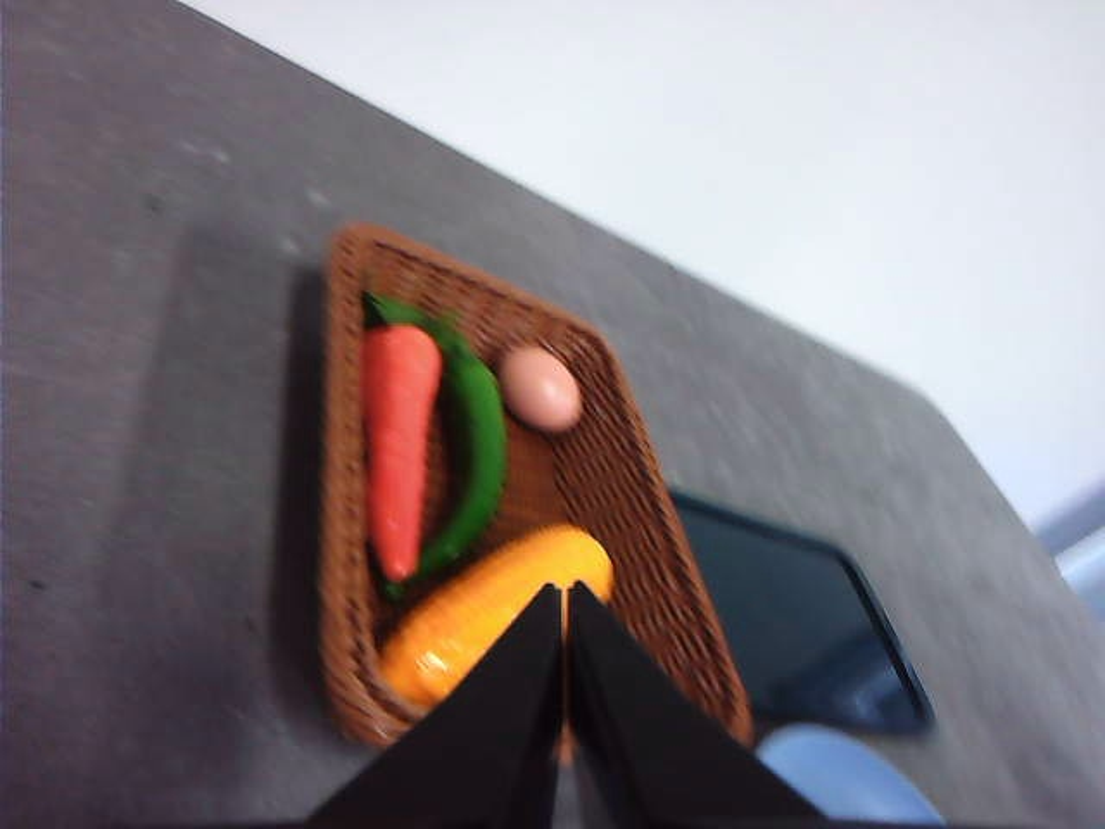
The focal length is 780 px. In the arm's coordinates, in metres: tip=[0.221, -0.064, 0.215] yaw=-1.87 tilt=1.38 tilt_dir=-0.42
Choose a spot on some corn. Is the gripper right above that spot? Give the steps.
Corn: at (486, 608)
Spot straight below the gripper: below the picture
Gap right in the picture ≈ 0.050 m
Gap up in the picture ≈ 0.130 m
Picture right, in the arm's axes = (cos(yaw), sin(yaw)) = (cos(-1.87), sin(-1.87)) = (-0.295, -0.956)
Picture up, in the arm's axes = (-sin(yaw), cos(yaw)) = (0.956, -0.295)
Move = gap right × picture right + gap up × picture up = 0.050 × (-0.295, -0.956) + 0.130 × (0.956, -0.295) = (0.110, -0.086) m
Goal = tip + move = (0.221, -0.064) + (0.110, -0.086) = (0.331, -0.150) m
Length of the move = √(0.110² + (-0.086)²) = 0.140 m
Lined up (within 0.02 m)? 0.140 ≥ 0.02, so no
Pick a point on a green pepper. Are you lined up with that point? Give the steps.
Green pepper: at (475, 456)
Spot straight below the gripper: below the picture
Gap right in the picture ≈ 0.038 m
Gap up in the picture ≈ 0.233 m
Picture right, in the arm's axes = (cos(yaw), sin(yaw)) = (cos(-1.87), sin(-1.87)) = (-0.295, -0.956)
Picture up, in the arm's axes = (-sin(yaw), cos(yaw)) = (0.956, -0.295)
Move = gap right × picture right + gap up × picture up = 0.038 × (-0.295, -0.956) + 0.233 × (0.956, -0.295) = (0.212, -0.105) m
Goal = tip + move = (0.221, -0.064) + (0.212, -0.105) = (0.433, -0.169) m
Length of the move = √(0.212² + (-0.105)²) = 0.237 m
Lined up (within 0.02 m)? 0.237 ≥ 0.02, so no
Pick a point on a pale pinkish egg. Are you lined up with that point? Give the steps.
Pale pinkish egg: at (541, 391)
Spot straight below the gripper: below the picture
Gap right in the picture ≈ 0.071 m
Gap up in the picture ≈ 0.314 m
Picture right, in the arm's axes = (cos(yaw), sin(yaw)) = (cos(-1.87), sin(-1.87)) = (-0.295, -0.956)
Picture up, in the arm's axes = (-sin(yaw), cos(yaw)) = (0.956, -0.295)
Move = gap right × picture right + gap up × picture up = 0.071 × (-0.295, -0.956) + 0.314 × (0.956, -0.295) = (0.279, -0.161) m
Goal = tip + move = (0.221, -0.064) + (0.279, -0.161) = (0.500, -0.225) m
Length of the move = √(0.279² + (-0.161)²) = 0.322 m
Lined up (within 0.02 m)? 0.322 ≥ 0.02, so no
